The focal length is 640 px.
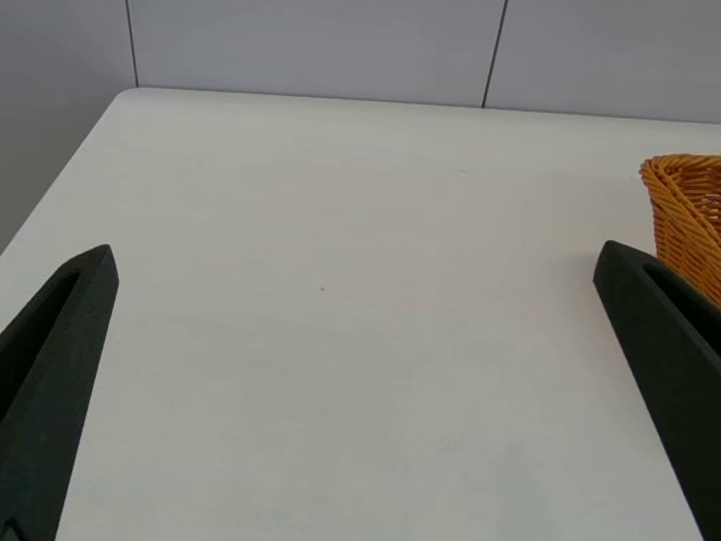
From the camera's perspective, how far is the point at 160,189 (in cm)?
54.2

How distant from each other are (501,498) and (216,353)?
19.0 cm

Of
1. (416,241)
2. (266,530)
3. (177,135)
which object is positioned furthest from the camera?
(177,135)

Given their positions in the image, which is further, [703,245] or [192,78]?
[192,78]

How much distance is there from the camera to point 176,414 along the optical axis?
1.178 feet

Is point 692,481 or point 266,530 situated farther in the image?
point 266,530

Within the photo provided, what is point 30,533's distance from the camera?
7.6 centimetres

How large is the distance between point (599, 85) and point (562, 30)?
0.272 feet

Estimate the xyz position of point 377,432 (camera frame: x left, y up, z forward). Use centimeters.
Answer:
(-0.9, -9.4, 36.7)

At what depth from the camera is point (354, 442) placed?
0.360 meters

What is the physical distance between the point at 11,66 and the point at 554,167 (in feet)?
1.966

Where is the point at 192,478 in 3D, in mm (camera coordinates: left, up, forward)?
(89, -110, 328)

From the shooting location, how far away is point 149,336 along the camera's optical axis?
405 mm

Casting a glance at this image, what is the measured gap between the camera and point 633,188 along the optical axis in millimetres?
634

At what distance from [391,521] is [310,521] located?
4.2cm

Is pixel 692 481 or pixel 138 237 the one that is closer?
pixel 692 481

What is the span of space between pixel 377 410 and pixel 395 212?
22.0 centimetres

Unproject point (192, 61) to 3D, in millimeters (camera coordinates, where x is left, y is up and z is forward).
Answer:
(186, 230, 698)

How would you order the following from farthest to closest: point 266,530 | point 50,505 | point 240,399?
point 240,399 → point 266,530 → point 50,505

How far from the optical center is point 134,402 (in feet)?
1.187

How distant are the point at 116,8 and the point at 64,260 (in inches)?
13.46

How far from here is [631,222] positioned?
583 mm

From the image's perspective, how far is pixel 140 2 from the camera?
65.7cm
